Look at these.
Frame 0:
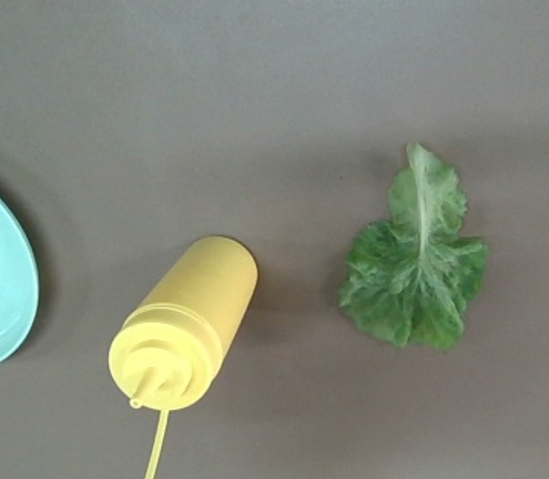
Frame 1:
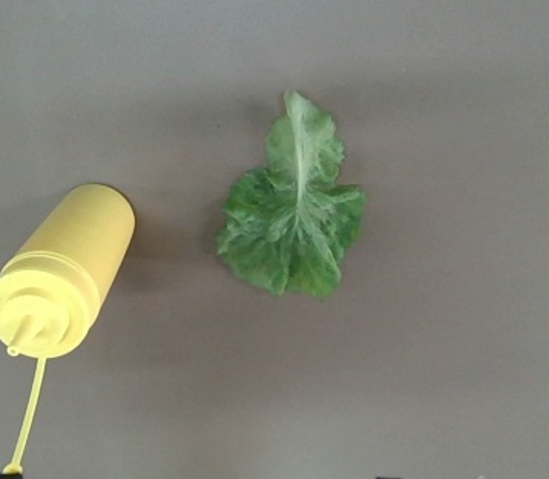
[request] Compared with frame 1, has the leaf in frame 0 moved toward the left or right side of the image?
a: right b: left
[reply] a
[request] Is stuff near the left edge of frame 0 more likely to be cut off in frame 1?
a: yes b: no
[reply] a
